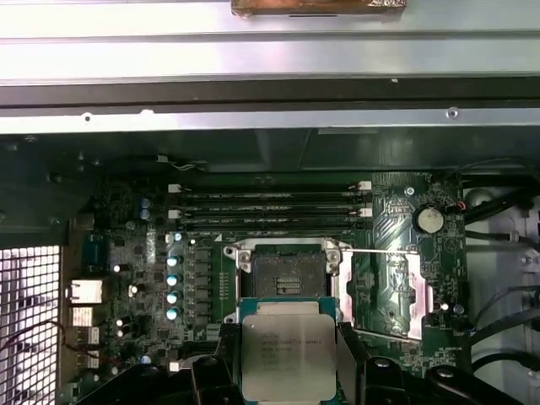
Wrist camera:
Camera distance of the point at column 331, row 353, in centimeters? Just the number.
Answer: 15.0
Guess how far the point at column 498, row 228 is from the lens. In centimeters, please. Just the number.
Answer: 28.4
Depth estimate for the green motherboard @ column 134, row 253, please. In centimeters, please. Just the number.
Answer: 27.2
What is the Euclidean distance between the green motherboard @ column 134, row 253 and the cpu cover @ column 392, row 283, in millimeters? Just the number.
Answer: 209
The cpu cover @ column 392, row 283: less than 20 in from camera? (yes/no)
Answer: Yes
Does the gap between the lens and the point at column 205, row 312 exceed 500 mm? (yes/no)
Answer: No
